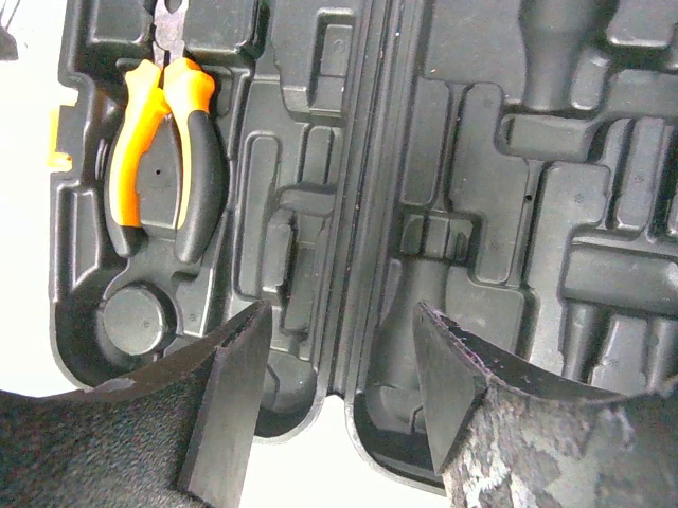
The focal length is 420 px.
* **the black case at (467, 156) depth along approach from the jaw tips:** 5.6 centimetres
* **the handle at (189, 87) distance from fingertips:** 12.3 centimetres
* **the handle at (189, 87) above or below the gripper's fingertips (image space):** above
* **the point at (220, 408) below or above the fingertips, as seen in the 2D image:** below
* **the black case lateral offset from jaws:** right 5.0 centimetres
